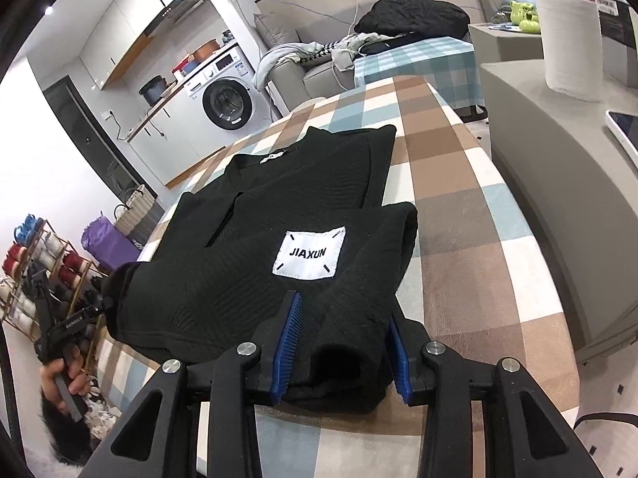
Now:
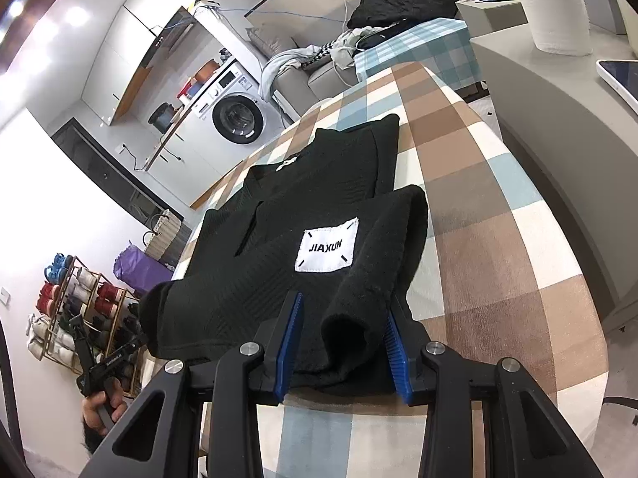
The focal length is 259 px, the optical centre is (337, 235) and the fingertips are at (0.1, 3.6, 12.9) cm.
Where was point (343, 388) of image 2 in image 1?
[316, 404]
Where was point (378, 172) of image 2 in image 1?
[369, 182]
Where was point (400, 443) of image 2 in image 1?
[372, 460]
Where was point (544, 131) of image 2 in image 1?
[540, 167]
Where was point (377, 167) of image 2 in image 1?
[369, 177]
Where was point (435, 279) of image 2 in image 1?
[417, 299]
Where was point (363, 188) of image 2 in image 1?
[351, 196]
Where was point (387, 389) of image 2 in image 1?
[359, 408]
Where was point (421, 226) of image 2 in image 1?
[408, 244]
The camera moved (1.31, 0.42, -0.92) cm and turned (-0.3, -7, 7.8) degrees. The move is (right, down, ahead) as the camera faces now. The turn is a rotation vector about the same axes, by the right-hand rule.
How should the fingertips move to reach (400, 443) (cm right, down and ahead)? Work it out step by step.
Same point in image 1: (372, 460)
Lens distortion: large, but it has little effect on this depth
Without the rotation = (372, 460) rotated by (0.3, 7, -7.8) degrees = (436, 456)
Shift in x = 436 - 400 = 36 px
Pixels from centre = 436 - 337 = 99 px
Depth = (focal length × move right - pixels from centre × move ahead) / shift = (259 × 1.31 - 99 × (-0.92)) / 36 = (339.29 - (-91.08)) / 36 = 430.37 / 36 = 12.0 cm
Right of the camera ≈ 3.9 cm
Down from the camera ≈ 13.1 cm
From the fingertips = (right, down, depth) - fingertips = (3.9, 13.1, 12.0) - (0.1, 3.6, 12.9) = (3.8, 9.5, -0.9) cm
Would closing now pinch that exact spot? no
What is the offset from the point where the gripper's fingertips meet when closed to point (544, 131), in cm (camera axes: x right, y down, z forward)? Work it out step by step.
Same point in image 1: (540, 167)
Lens distortion: too large to triangulate
Depth ≈ 18.3 cm
Right of the camera ≈ 21.0 cm
Down from the camera ≈ -10.6 cm
From the fingertips = (right, down, depth) - fingertips = (21.0, -10.6, 18.3) - (0.1, 3.6, 12.9) = (20.9, -14.2, 5.4) cm
Would closing now pinch that exact spot? no
